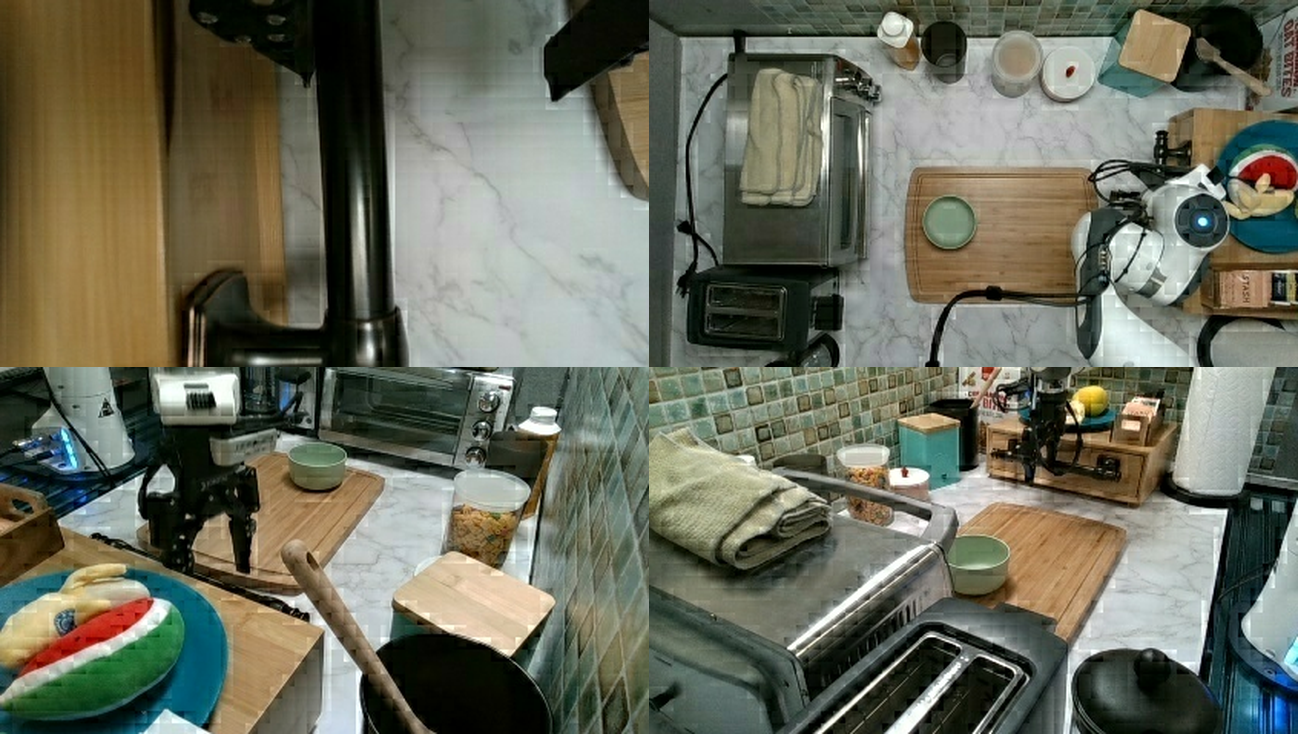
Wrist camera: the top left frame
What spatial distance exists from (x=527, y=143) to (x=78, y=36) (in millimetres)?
190

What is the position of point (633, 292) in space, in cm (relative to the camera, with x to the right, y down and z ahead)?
(14.2, 5.0, 22.2)

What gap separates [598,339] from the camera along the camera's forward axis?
22.4cm

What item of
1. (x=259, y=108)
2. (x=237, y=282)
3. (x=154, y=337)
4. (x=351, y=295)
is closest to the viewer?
(x=154, y=337)

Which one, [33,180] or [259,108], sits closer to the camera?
[33,180]

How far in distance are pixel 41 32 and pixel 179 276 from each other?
0.227 ft

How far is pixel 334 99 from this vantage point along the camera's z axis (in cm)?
14.9

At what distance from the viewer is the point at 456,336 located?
0.766 feet

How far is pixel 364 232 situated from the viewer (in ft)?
0.48

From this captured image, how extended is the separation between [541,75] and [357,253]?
13.9 centimetres

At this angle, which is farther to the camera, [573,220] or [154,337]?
[573,220]

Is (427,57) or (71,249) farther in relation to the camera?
(427,57)

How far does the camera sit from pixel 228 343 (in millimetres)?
146

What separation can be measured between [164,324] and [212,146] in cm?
6.9

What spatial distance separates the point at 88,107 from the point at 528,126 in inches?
7.41

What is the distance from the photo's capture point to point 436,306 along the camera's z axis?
0.769ft

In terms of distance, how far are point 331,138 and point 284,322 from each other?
0.12m

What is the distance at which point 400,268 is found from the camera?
9.32 inches

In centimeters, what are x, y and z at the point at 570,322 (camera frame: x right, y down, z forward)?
(11.5, 6.5, 22.6)

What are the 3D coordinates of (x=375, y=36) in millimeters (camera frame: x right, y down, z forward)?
(16, -46, 150)

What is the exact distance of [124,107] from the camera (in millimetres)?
115

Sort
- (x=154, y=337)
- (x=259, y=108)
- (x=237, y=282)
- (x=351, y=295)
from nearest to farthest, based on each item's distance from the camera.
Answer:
(x=154, y=337) → (x=351, y=295) → (x=237, y=282) → (x=259, y=108)

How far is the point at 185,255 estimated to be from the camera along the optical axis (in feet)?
0.46
